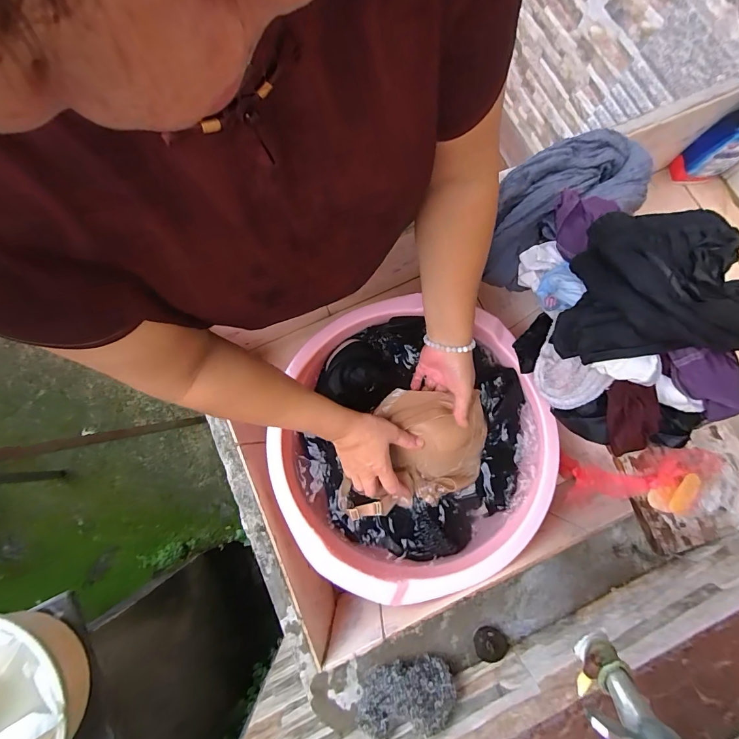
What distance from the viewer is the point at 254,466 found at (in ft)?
1.723

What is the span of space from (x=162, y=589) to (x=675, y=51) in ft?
5.931

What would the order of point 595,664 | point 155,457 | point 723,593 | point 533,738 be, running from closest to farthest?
point 595,664 < point 533,738 < point 723,593 < point 155,457

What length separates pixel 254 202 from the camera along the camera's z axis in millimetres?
239

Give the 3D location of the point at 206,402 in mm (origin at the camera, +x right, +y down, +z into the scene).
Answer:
(-157, 30, 362)

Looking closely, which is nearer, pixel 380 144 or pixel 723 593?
pixel 380 144

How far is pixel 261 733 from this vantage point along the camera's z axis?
0.562 meters

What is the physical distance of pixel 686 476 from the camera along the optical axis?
480 millimetres

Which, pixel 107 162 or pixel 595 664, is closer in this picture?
pixel 107 162

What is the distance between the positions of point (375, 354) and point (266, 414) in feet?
0.726

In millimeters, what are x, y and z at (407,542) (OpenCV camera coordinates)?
(51, 239, 539)

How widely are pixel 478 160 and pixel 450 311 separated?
0.561 ft

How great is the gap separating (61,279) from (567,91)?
135.0cm

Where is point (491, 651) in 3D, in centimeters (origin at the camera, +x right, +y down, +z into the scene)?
(14.6, 33.5, 47.0)

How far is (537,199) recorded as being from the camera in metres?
0.494

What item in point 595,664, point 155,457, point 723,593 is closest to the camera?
point 595,664

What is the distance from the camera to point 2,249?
0.178 meters

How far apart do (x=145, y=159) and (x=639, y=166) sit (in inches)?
23.67

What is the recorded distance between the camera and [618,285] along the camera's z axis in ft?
1.279

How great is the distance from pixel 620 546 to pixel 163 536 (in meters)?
1.338

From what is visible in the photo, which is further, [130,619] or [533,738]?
[130,619]

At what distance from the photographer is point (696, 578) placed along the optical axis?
46.0 cm

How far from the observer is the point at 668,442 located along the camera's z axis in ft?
1.628
